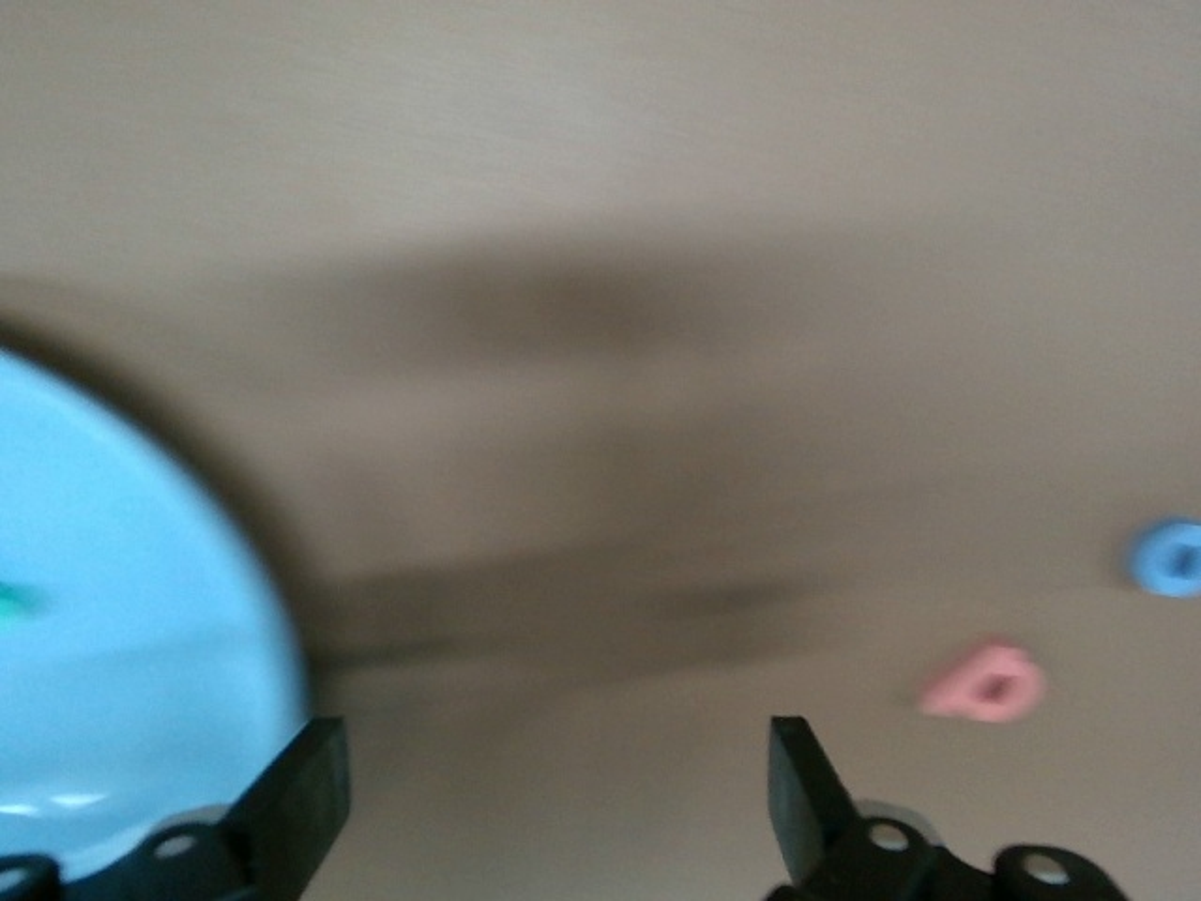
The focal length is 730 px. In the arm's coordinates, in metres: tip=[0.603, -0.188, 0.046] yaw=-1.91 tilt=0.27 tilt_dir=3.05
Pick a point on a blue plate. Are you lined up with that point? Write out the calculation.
Blue plate: pixel (152, 686)
Going straight down, the gripper lands at: (557, 606)
Gap right in the picture ≈ -0.115 m
Gap up in the picture ≈ -0.013 m
Picture right, in the arm's axes = (cos(yaw), sin(yaw)) = (cos(-1.91), sin(-1.91)) = (-0.333, -0.943)
Picture up, in the arm's axes = (-sin(yaw), cos(yaw)) = (0.943, -0.333)
Move = gap right × picture right + gap up × picture up = -0.115 × (-0.333, -0.943) + (-0.013) × (0.943, -0.333) = (0.026, 0.113) m
New position = tip + move = (0.603, -0.188) + (0.026, 0.113) = (0.629, -0.075) m
Distance to move = √(0.026² + 0.113²) = 0.116 m
Lined up (within 0.02 m)? 0.116 ≥ 0.02, so no
